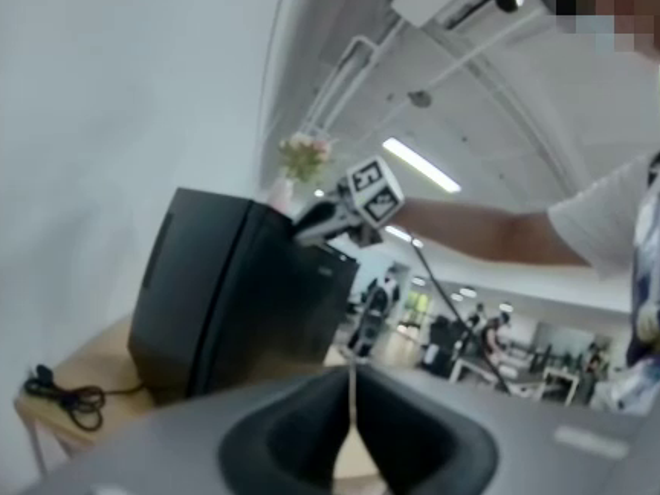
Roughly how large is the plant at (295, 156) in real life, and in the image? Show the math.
Real size ≈ 12.5 cm
Opposite edges: (280, 152), (323, 164)
Size in the image = √((323 - 280)² + (164 - 152)²) = 45 px
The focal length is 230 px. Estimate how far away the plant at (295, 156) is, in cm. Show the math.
Distance from the camera = focal length · real size / size in the image = 230 · 12.5 / 45 = 63.9 cm
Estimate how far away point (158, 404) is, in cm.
34.3
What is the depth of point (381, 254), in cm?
527.1
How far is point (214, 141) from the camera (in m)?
0.987
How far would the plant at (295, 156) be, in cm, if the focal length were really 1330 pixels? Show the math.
Distance from the camera = focal length · real size / size in the image = 1330 · 12.5 / 45 = 369.4 cm
